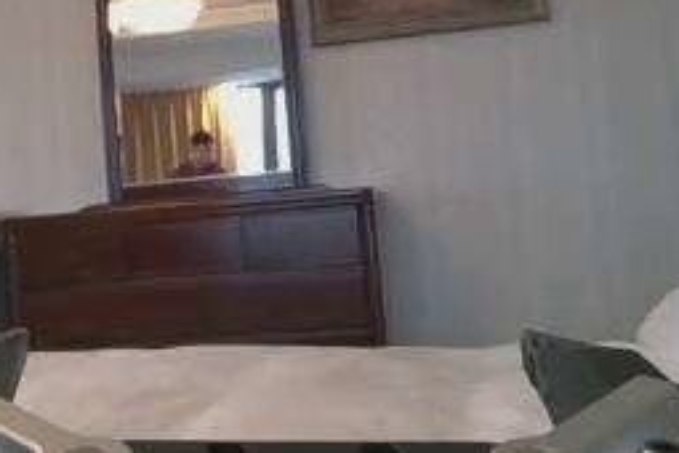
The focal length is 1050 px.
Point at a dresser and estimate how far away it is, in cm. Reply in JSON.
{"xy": [248, 265], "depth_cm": 301.7}
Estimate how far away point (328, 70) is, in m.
3.467
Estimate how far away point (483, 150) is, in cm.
335.2
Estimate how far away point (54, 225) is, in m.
3.136
